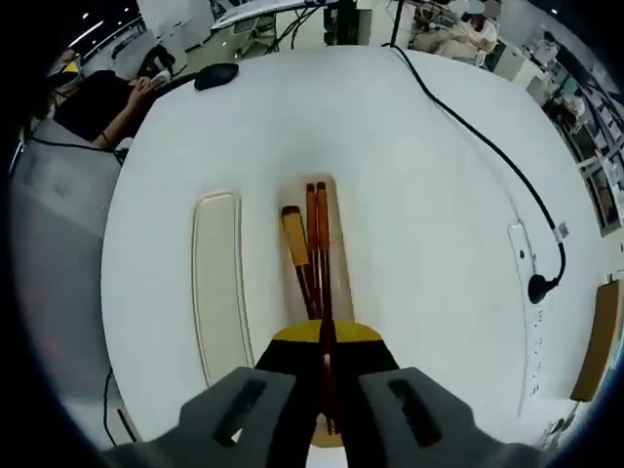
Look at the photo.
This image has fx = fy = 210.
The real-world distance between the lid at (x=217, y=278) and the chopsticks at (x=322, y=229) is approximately 10cm.
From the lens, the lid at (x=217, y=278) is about 17cm away.
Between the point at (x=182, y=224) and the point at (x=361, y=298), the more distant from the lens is the point at (x=182, y=224).
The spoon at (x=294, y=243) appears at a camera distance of 17cm.
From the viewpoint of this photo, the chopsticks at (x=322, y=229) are 17cm away.
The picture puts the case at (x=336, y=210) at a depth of 18cm.
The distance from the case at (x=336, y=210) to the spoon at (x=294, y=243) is 5cm.
